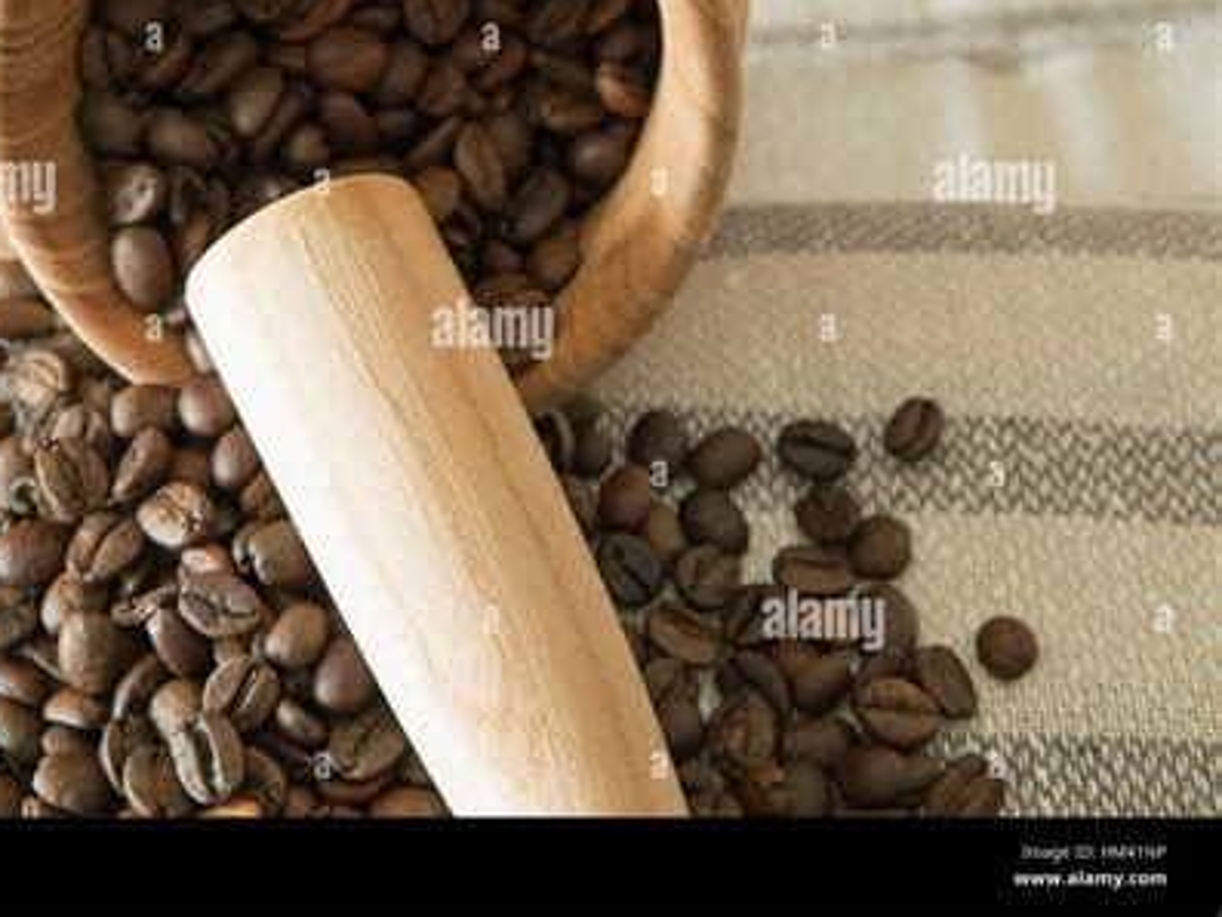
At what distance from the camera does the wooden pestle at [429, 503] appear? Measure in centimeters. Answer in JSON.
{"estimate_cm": 33.2}
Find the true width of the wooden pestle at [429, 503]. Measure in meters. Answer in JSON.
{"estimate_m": 0.027}
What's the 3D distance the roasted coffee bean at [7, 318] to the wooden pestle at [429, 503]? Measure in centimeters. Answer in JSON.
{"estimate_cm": 8.2}
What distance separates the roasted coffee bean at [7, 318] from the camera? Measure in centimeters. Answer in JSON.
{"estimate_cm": 39.0}
